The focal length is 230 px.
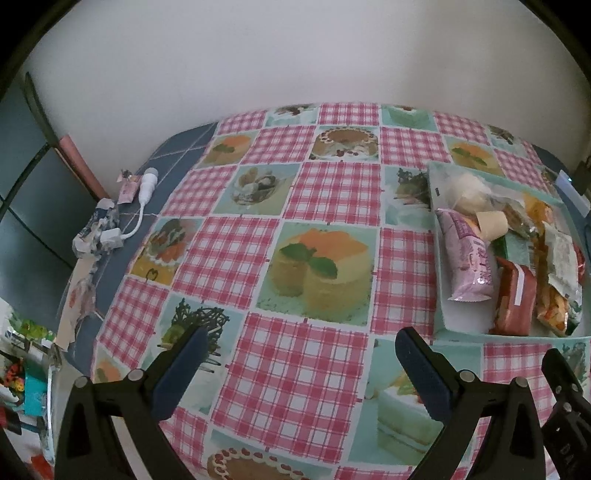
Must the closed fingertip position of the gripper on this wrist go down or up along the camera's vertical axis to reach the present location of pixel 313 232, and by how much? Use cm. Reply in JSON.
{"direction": "up", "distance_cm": 6.7}

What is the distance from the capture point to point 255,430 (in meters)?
0.160

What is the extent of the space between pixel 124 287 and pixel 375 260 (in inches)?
14.78

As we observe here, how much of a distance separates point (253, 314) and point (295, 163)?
251mm

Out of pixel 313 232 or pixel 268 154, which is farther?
pixel 268 154

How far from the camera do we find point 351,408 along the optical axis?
0.161m

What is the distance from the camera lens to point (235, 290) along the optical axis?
0.248 m

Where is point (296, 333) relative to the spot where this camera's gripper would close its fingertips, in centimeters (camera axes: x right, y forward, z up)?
(-0.2, 8.0, -3.6)

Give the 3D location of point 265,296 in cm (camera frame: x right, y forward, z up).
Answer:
(-3.6, 23.8, -3.9)

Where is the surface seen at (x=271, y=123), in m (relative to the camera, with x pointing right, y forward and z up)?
(-0.061, 0.432, 0.297)

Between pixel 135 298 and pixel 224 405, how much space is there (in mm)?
217

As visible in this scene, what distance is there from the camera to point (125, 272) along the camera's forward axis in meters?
0.310

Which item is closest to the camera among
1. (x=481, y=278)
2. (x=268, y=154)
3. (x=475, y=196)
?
(x=481, y=278)

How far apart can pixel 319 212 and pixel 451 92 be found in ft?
1.483

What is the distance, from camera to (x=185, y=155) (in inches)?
18.93

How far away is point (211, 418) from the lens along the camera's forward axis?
0.171 meters

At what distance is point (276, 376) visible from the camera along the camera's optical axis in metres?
0.190

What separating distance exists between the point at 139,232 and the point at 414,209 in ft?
1.517

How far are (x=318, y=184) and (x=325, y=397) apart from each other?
0.268 meters

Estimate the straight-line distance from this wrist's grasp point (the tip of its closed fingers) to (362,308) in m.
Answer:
0.101

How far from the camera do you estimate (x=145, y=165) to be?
1.771 feet

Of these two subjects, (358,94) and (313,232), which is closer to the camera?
(313,232)

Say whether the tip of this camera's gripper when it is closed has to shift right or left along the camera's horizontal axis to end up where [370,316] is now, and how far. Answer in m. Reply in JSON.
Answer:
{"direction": "right", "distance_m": 0.068}

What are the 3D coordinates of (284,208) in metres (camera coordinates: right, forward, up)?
(-0.019, 0.301, 0.069)

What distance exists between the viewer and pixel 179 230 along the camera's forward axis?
326mm

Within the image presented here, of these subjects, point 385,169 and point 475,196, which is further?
point 385,169

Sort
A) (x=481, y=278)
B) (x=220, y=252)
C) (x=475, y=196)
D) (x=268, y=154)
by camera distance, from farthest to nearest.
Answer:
(x=268, y=154) → (x=220, y=252) → (x=475, y=196) → (x=481, y=278)
